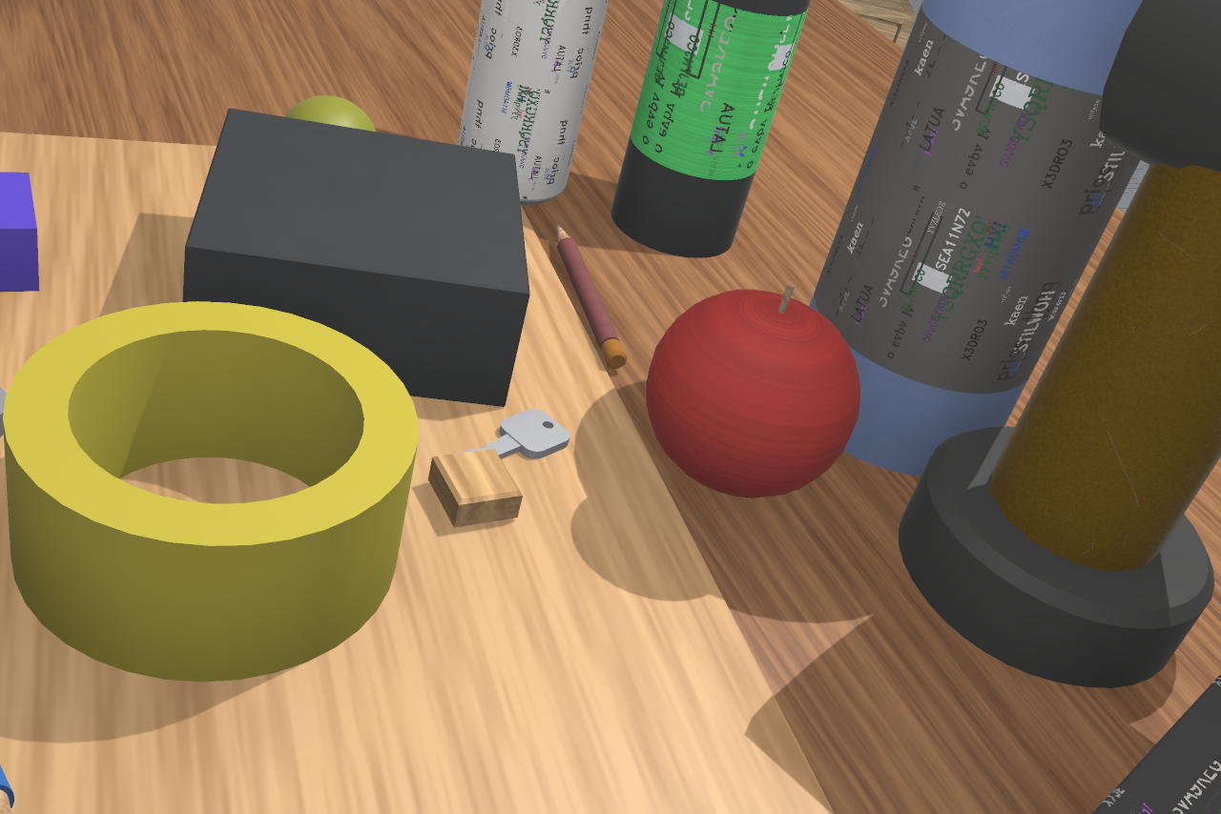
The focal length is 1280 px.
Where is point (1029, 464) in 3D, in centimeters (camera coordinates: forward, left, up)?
(40.2, -13.2, -1.8)

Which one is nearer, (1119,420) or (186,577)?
(186,577)

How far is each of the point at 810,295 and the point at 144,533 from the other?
1.162 feet

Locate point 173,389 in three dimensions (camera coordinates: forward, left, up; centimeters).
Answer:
(37.8, 12.9, 0.5)

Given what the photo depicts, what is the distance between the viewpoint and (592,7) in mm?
534

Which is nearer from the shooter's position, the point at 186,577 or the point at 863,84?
the point at 186,577

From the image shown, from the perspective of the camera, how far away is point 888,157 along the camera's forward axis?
0.441 meters

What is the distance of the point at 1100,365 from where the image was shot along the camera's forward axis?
37.5 centimetres

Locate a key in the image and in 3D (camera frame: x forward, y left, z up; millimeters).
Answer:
(529, 436), at (439, 28, -10)

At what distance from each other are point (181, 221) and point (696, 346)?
226 mm

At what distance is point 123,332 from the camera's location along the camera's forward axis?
1.183ft

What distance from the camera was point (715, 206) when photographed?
57.0 centimetres

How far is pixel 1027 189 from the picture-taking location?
1.357 feet

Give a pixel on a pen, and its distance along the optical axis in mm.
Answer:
(590,301), 513 mm

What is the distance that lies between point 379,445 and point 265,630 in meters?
0.057

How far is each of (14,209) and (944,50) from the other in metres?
0.318

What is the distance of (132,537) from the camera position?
30.0 cm

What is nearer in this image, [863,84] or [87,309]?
[87,309]

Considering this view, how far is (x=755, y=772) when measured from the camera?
34.7cm
